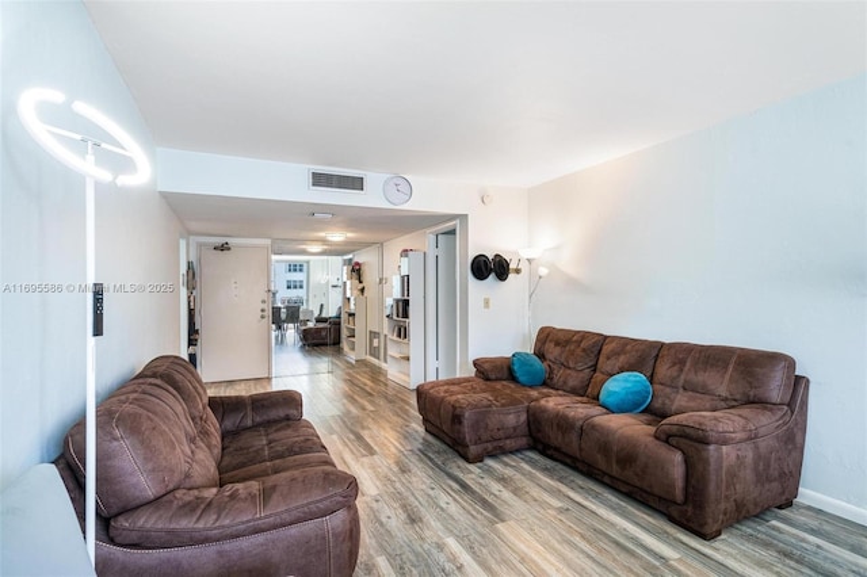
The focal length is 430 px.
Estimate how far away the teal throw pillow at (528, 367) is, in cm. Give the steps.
Endpoints: (510, 369), (545, 369)
Real size ~ 31.9 cm
Apparent size = 545 - 510 = 35 px
Depth = focal length * real size / apparent size = 430 * 31.9 / 35 = 391.9 cm
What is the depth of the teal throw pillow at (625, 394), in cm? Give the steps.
Endpoints: (598, 394), (652, 394)
Real size ~ 37.8 cm
Apparent size = 652 - 598 = 54 px
Depth = focal length * real size / apparent size = 430 * 37.8 / 54 = 301.0 cm
